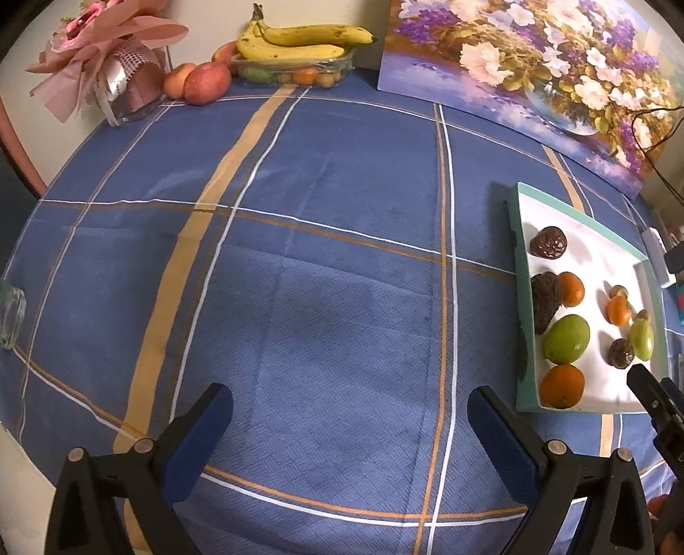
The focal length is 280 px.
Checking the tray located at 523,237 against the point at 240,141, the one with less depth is the tray located at 523,237.
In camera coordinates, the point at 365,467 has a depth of 15.6 centimeters.
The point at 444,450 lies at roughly 16.2 centimeters from the camera.
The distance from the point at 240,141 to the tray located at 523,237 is 31.6 centimeters.
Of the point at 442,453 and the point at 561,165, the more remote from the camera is the point at 561,165.
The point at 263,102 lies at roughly 33.6 centimeters from the camera.
